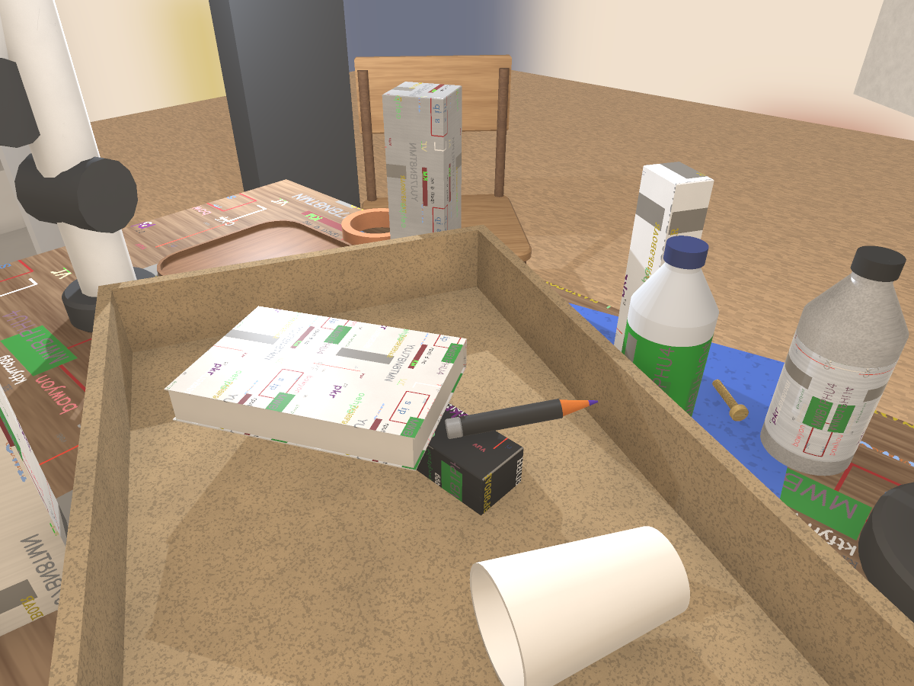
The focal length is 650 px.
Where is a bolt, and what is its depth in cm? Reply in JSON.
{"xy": [735, 408], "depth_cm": 56.4}
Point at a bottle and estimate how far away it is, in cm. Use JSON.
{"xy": [673, 322], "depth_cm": 47.7}
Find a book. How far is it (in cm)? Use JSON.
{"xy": [324, 385], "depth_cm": 49.3}
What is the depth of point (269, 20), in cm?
147.0
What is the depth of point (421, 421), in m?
0.458
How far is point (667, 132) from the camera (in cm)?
415.7
